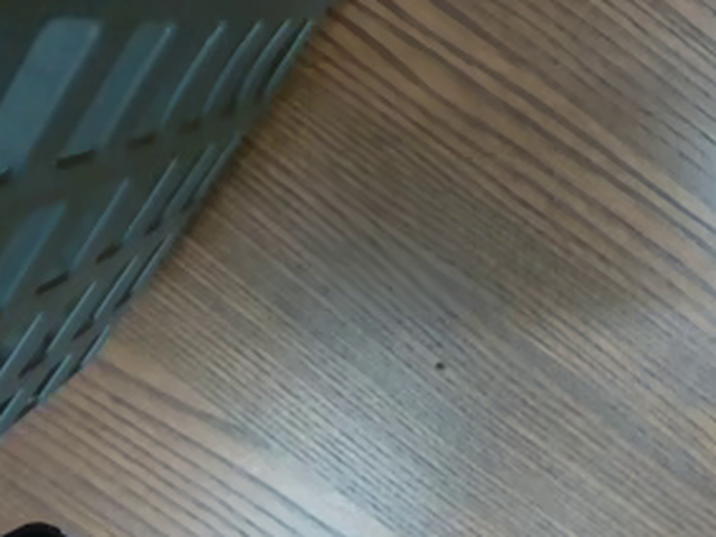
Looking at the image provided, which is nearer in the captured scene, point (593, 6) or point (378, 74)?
point (593, 6)

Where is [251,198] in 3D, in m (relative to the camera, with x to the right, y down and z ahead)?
(-0.035, -0.024, 0.290)

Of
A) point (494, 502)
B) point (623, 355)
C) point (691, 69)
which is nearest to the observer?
point (691, 69)

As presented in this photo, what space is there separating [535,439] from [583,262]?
0.215 ft

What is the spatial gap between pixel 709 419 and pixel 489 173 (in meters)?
0.110

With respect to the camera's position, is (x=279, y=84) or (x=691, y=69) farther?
(x=279, y=84)

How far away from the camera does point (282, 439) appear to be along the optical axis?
30.8 cm

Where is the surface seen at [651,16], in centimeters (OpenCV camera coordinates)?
(8.9, -7.6, 24.0)

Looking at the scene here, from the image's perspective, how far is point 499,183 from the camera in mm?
264

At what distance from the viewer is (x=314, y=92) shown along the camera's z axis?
27.5cm

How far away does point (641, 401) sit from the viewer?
266 millimetres

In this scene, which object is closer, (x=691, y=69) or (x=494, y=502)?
(x=691, y=69)

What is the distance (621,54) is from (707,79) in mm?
27

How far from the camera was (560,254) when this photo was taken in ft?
0.865

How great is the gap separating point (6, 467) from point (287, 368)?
0.422 feet

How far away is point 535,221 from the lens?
0.264 meters

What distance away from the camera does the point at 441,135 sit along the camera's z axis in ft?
0.873

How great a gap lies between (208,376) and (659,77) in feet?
0.617

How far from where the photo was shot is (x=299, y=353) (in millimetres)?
298

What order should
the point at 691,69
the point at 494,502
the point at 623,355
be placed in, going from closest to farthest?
the point at 691,69
the point at 623,355
the point at 494,502

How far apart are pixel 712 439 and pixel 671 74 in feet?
0.398

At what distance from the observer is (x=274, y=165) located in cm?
28.5

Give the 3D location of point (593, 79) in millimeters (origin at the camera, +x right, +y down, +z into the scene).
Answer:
(73, -59, 249)
